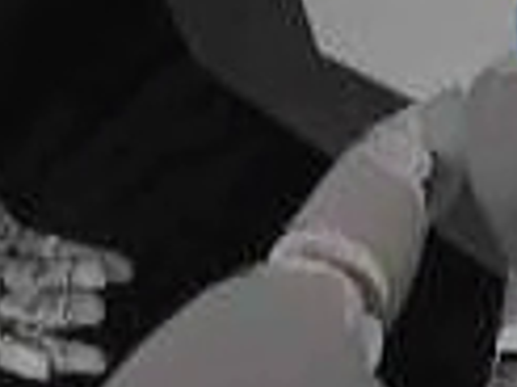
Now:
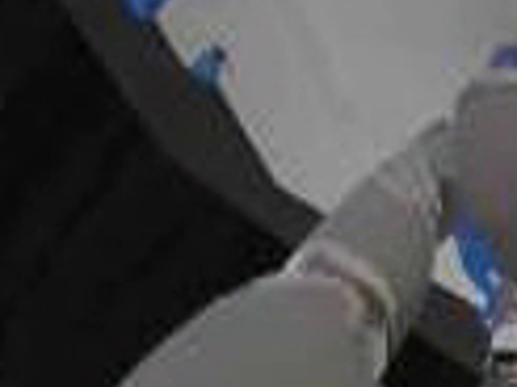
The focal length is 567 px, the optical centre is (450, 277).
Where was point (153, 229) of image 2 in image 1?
[160, 148]
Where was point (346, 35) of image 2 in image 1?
out of view
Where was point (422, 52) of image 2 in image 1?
out of view
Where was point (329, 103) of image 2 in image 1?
out of view
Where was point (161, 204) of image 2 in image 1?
[171, 125]
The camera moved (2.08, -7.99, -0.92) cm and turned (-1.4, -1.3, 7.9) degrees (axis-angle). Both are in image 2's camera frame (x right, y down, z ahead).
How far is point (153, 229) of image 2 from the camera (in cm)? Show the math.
Same point in image 1: (160, 148)
Lens distortion: too large to triangulate
Depth by eye ≈ 113.5 cm
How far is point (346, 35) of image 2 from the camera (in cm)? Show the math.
Same point in image 1: out of view, so can't triangulate
Depth by eye ≈ 20.8 cm
